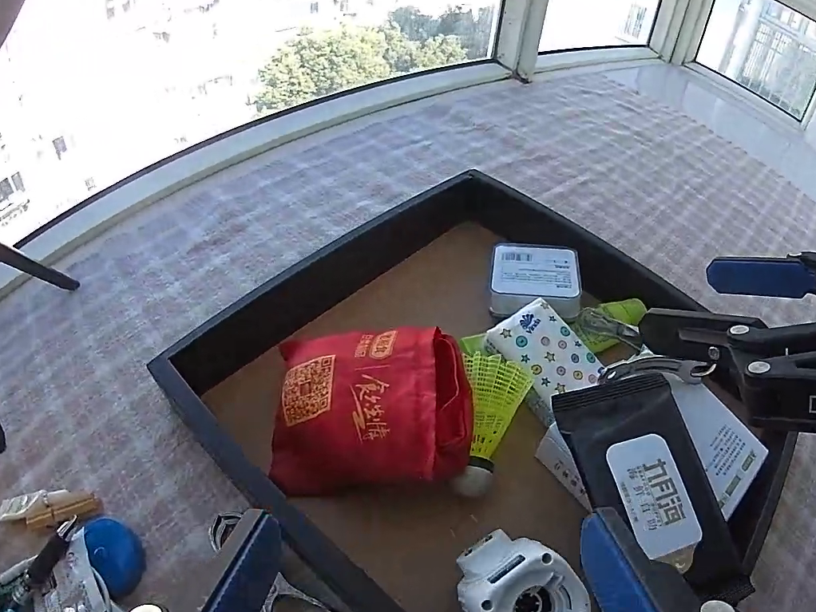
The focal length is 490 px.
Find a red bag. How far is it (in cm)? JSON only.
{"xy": [364, 411], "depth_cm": 25.2}
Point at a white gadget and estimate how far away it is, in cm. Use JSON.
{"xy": [524, 608], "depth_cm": 22.1}
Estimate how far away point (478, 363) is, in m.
0.298
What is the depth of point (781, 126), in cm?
88.4
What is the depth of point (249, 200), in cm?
43.8
